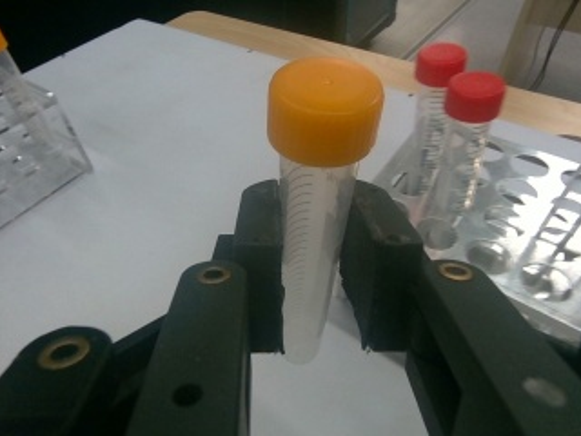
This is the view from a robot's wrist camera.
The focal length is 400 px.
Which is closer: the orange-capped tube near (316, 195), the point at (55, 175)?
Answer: Going with the orange-capped tube near (316, 195).
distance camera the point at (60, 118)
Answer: Roughly 28.8 cm from the viewpoint.
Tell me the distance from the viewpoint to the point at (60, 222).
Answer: About 29.2 cm.
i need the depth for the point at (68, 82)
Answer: It's about 43.4 cm away.
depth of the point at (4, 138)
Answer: The depth is 26.8 cm.
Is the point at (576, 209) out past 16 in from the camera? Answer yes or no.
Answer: No.
